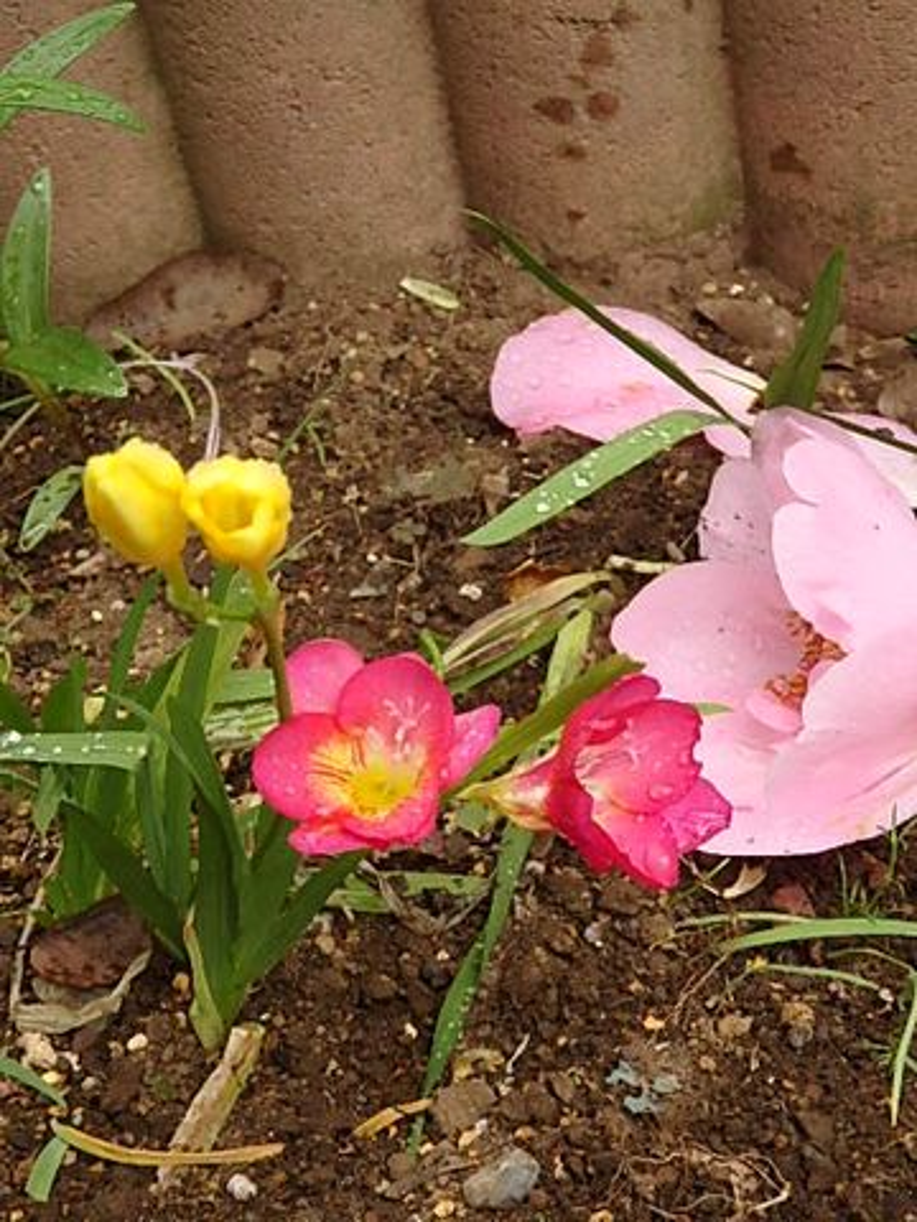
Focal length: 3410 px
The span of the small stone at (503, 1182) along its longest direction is 2 cm.
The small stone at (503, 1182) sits 77 cm from the camera.
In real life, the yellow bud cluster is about 4 cm long.
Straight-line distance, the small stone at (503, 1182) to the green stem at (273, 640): 15 cm.
